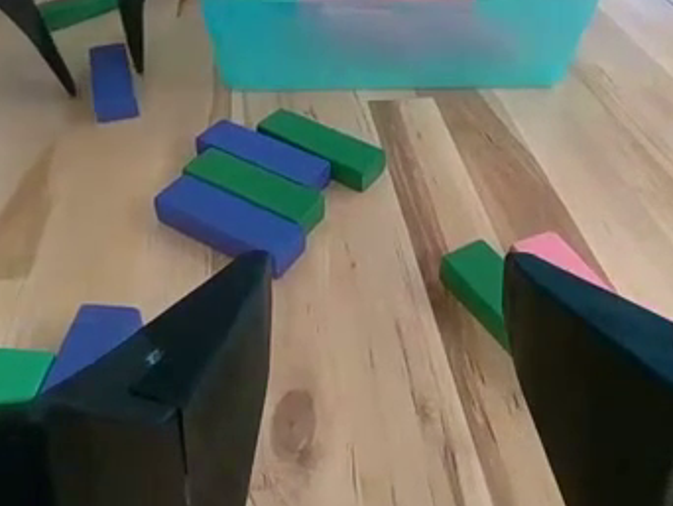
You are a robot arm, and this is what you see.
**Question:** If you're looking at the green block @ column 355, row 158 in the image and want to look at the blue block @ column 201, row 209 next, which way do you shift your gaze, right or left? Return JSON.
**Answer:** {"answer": "left"}

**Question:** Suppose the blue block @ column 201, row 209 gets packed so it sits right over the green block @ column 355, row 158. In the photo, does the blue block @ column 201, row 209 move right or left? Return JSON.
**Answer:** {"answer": "right"}

